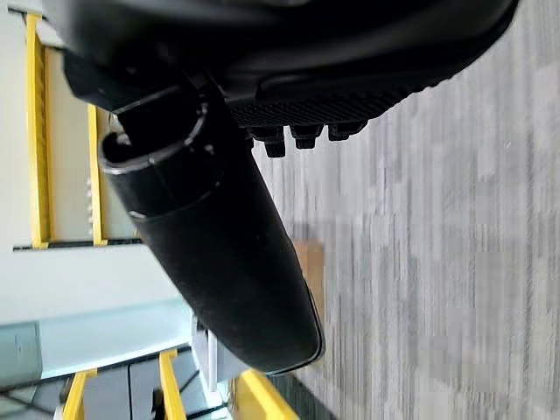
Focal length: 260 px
pixel (406, 229) vs pixel (238, 262) closest ... pixel (238, 262)
farther from lens, pixel (380, 37) or pixel (413, 332) ... pixel (413, 332)
foreground pick, pixel (59, 28) vs pixel (550, 331) ... pixel (59, 28)
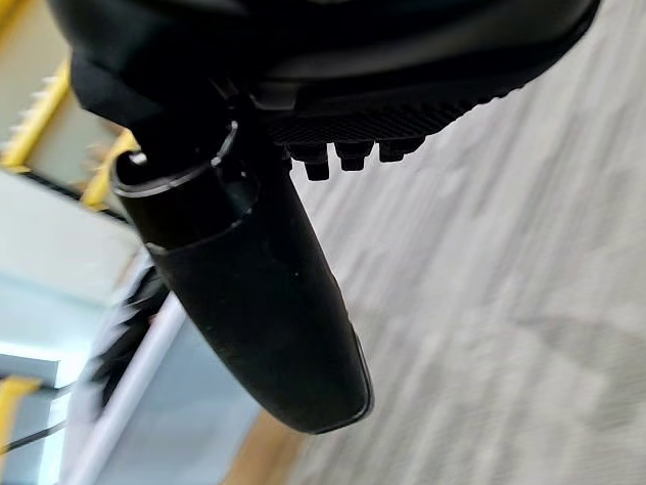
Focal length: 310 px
pixel (645, 355) vs pixel (463, 16) closest ... pixel (463, 16)
farther from lens, pixel (476, 244) or pixel (148, 423) ... pixel (476, 244)
foreground pick, pixel (449, 159) vs pixel (478, 235) ... pixel (478, 235)
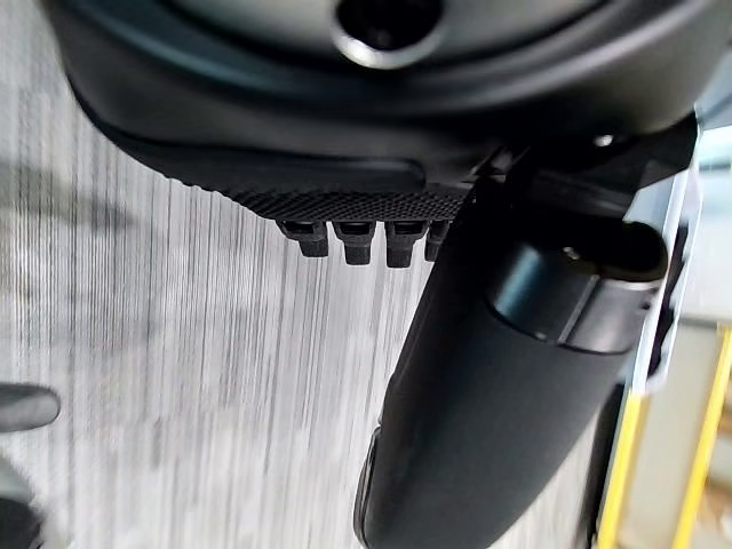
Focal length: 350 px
pixel (372, 120) vs pixel (357, 363) closest ... pixel (372, 120)
farther from lens, pixel (42, 106) or pixel (471, 493) ... pixel (42, 106)
foreground pick, pixel (285, 368) vs pixel (198, 263) ... pixel (198, 263)
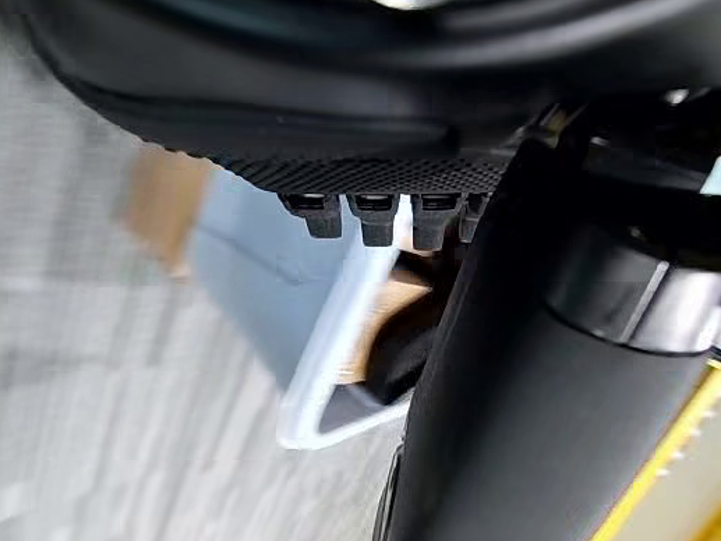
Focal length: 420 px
pixel (234, 504) vs pixel (41, 113) closest ... pixel (41, 113)
farther from lens, pixel (455, 201) or pixel (142, 465) ... pixel (142, 465)
foreground pick, pixel (180, 243) vs pixel (119, 247) ... pixel (180, 243)
